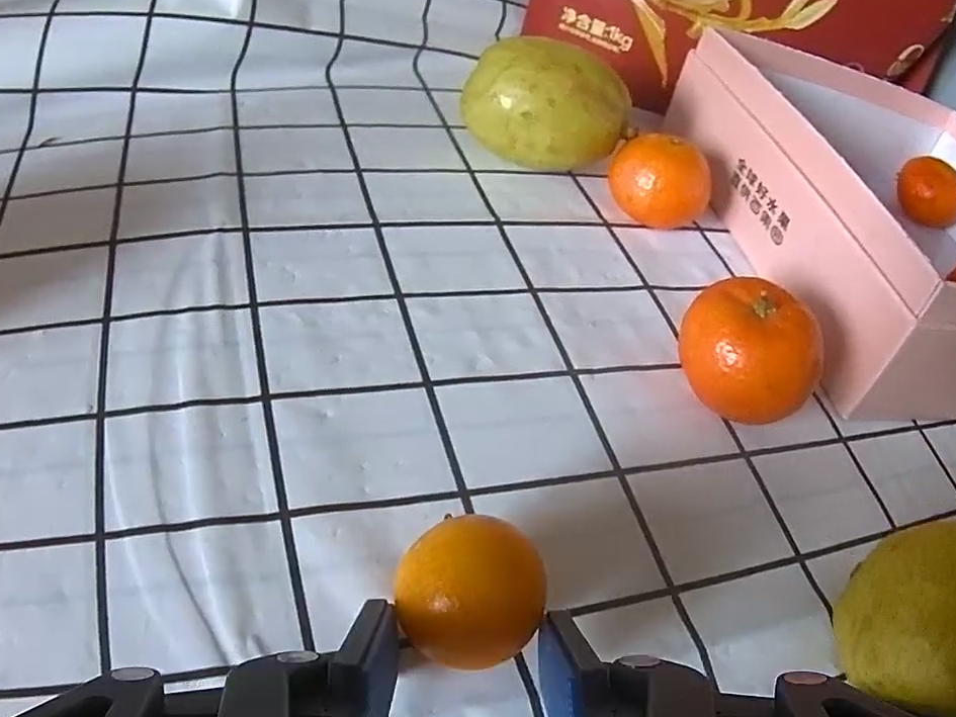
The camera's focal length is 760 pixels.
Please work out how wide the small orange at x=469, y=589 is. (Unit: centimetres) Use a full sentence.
The estimated width of the small orange at x=469, y=589 is 3.0 cm.

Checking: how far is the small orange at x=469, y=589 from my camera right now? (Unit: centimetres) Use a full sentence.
The small orange at x=469, y=589 has a depth from the camera of 13.9 cm.

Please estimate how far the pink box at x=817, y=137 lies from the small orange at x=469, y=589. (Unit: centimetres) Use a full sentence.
The actual distance between the pink box at x=817, y=137 and the small orange at x=469, y=589 is close to 22.7 cm.

